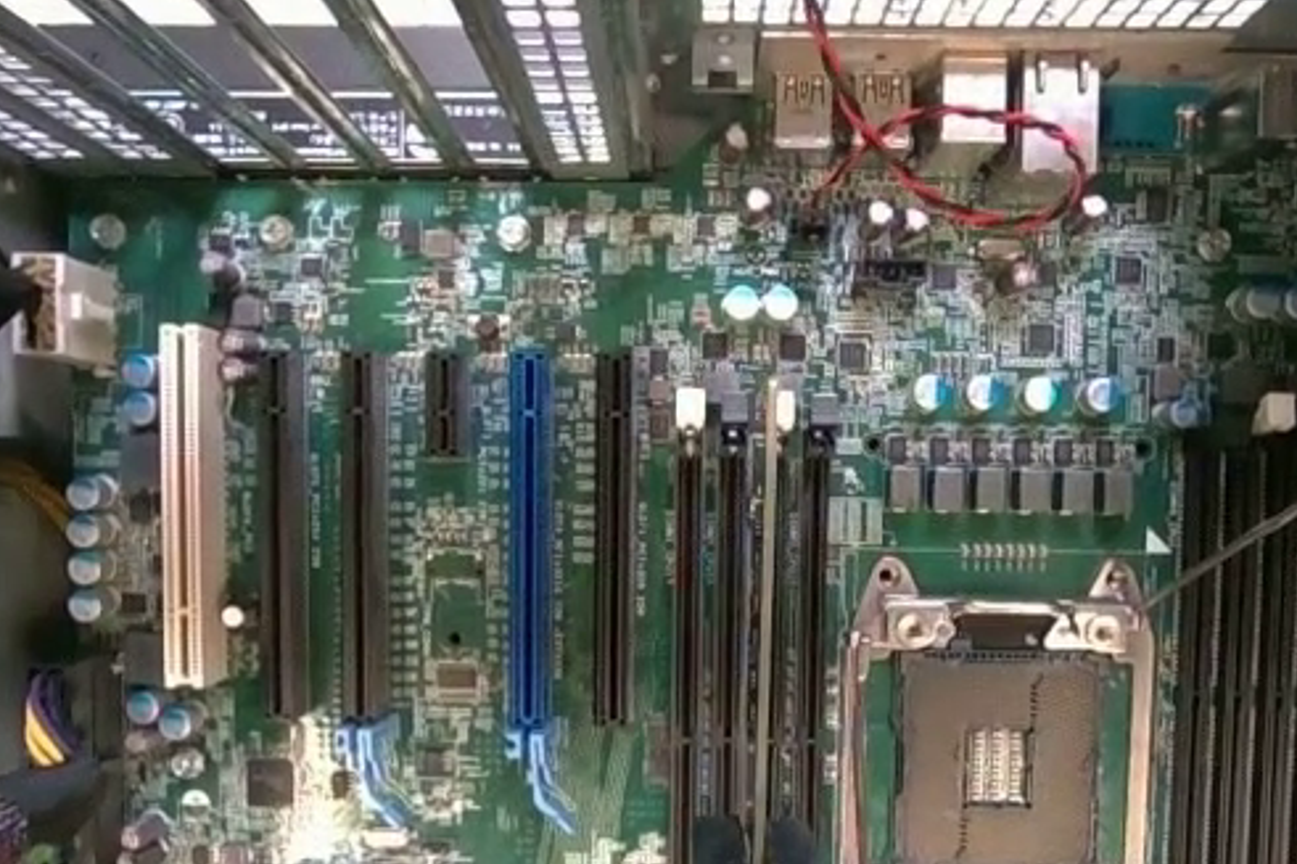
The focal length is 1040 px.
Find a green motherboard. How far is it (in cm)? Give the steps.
Pixel: (460, 577)
Edge pixels: (114, 600), (1181, 519)
Span in the image = √((1181 - 114)² + (600 - 519)²) = 1070 px
Physical span ≈ 26.8 cm
Distance = focal length · physical span / span in the image = 1040 · 26.8 / 1070 = 26.0 cm
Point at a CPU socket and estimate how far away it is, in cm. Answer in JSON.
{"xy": [1005, 759], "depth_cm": 26.0}
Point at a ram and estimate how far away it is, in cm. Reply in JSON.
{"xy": [762, 624], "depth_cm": 25.5}
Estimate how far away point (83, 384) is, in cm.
25.8
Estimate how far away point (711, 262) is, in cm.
25.5
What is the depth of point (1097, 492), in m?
0.252
